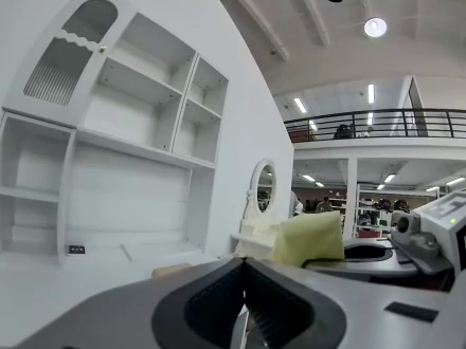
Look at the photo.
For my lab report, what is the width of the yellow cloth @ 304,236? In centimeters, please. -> Somewhere near 4.3cm.
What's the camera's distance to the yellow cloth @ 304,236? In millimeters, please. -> Estimated at 138mm.
